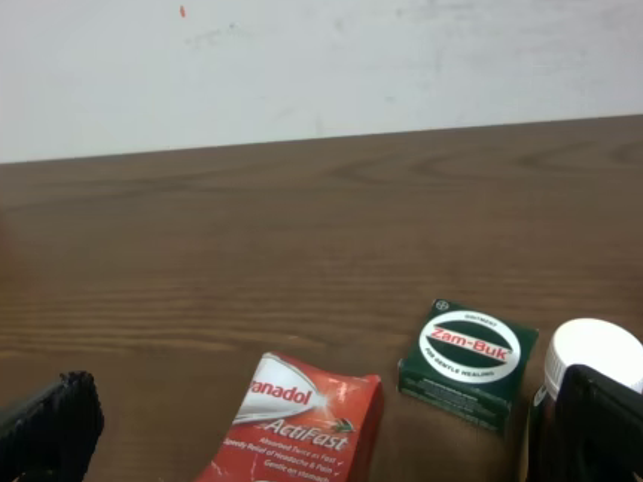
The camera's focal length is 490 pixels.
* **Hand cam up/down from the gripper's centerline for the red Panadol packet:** down
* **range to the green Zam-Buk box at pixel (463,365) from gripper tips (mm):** 196
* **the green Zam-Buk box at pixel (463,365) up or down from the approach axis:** down
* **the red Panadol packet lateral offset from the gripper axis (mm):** left by 5
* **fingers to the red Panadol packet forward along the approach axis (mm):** 90
